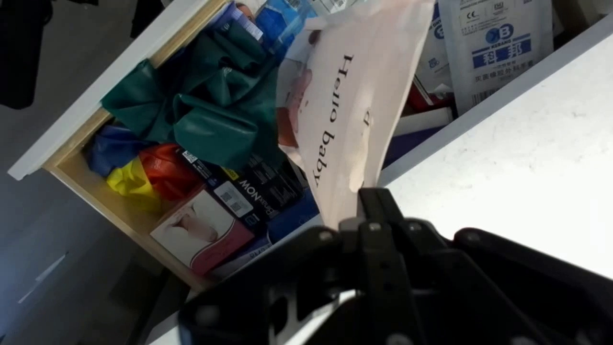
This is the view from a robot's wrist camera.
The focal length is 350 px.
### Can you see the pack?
yes

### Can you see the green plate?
no

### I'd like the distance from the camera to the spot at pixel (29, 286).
1.834 metres

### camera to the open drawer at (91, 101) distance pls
0.475 metres

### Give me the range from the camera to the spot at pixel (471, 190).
0.430 metres

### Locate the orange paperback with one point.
No orange paperback in view, so I can't say.

